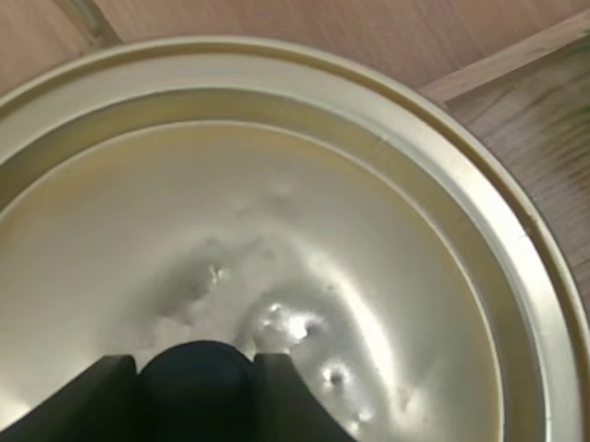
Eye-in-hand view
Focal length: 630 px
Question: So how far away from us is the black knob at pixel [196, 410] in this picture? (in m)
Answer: I'd say 0.119 m.

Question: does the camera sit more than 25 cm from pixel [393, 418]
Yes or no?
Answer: No

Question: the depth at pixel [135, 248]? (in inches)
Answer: It's roughly 5.7 in from the lens.

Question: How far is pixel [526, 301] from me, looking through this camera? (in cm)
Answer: Approximately 14.6 cm.

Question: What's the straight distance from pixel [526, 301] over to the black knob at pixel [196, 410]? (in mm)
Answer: Close to 79 mm.

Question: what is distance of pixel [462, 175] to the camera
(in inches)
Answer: Somewhere near 5.9 in.

